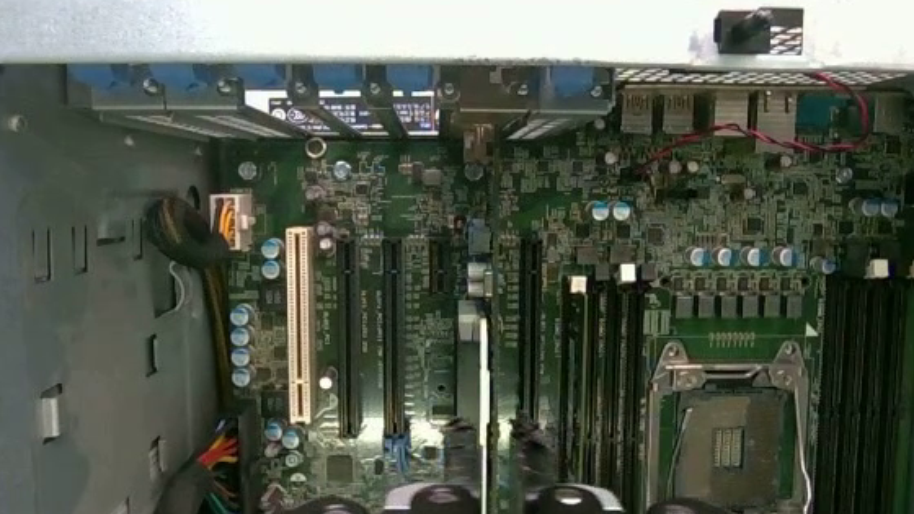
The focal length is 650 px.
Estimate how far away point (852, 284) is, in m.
0.294
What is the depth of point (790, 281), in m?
0.295
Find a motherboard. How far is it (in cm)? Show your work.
Position in the image: (596, 297)
Opposite edges: (243, 399), (907, 314)
Size in pixels = sqrt((907 - 243)^2 + (399 - 314)^2) = 669 px
True size: about 30.8 cm
Distance from the camera = focal length * true size / size in pixels = 650 * 30.8 / 669 = 29.9 cm
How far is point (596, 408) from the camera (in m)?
0.296
